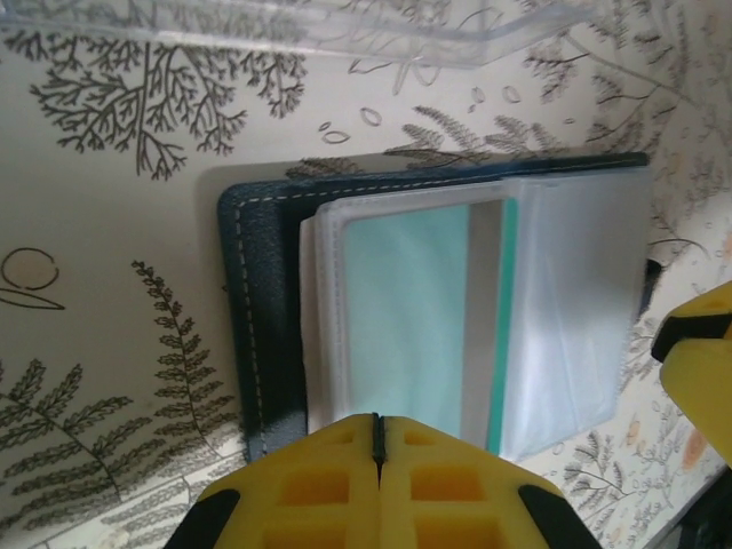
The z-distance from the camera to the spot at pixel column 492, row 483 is 0.065 metres.
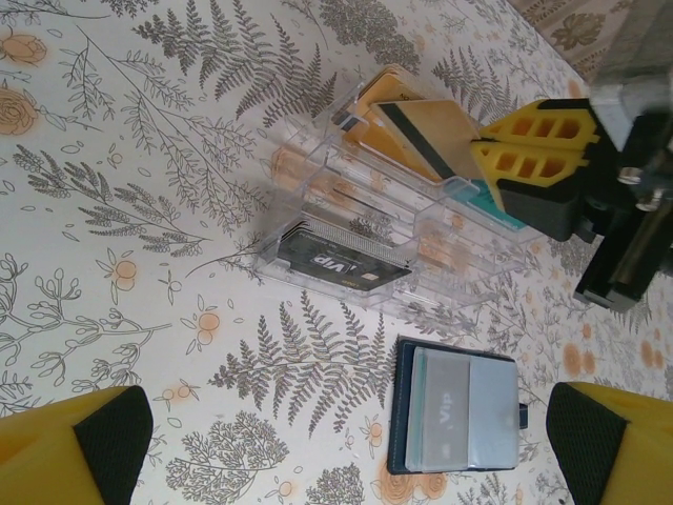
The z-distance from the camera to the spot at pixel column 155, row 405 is 0.234 metres.
